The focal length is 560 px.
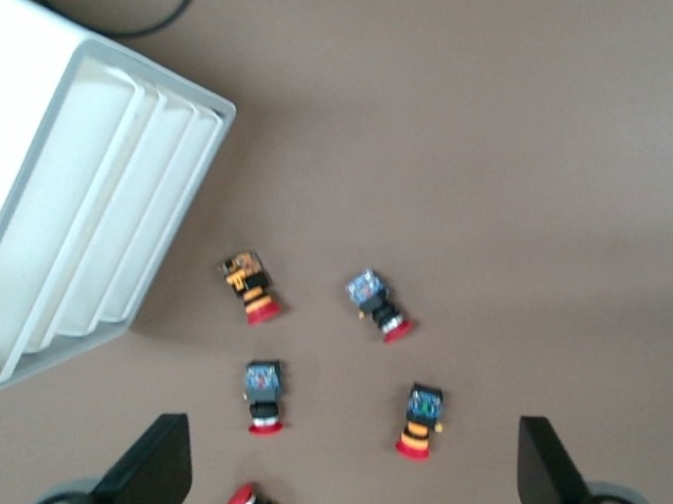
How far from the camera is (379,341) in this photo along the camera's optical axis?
0.63 metres

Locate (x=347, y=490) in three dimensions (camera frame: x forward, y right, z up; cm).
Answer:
(65.1, 1.4, -27.4)

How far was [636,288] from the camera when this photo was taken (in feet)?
1.92

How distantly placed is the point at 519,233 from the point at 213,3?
420mm

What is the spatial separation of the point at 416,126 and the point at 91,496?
53.3 cm

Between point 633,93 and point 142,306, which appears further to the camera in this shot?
point 142,306

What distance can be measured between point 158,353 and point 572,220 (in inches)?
19.33

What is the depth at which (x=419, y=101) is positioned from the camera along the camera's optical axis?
59.9cm

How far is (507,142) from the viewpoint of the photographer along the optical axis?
590mm

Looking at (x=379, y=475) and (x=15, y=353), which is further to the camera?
(x=379, y=475)

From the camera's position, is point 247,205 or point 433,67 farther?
point 247,205

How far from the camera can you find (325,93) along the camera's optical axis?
0.61m

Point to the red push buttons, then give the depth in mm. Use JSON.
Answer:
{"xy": [420, 420], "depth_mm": 604}

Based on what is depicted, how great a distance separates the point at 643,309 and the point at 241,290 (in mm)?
439

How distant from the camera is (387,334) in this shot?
60.2 cm

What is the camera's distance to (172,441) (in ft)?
0.48

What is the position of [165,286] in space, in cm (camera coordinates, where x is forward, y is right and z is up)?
(65.8, -19.3, -3.9)

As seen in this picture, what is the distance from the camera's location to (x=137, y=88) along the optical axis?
0.42 metres
